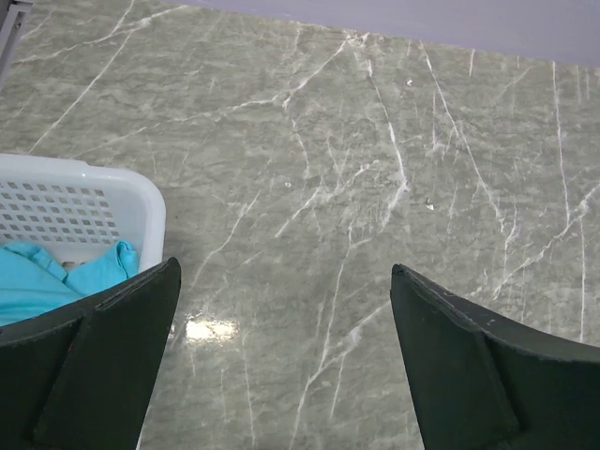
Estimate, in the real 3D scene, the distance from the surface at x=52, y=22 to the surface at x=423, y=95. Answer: 0.493 m.
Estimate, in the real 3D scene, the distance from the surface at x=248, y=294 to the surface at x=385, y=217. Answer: 0.183 m.
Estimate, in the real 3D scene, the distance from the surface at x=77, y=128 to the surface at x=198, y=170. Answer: 0.141 m.
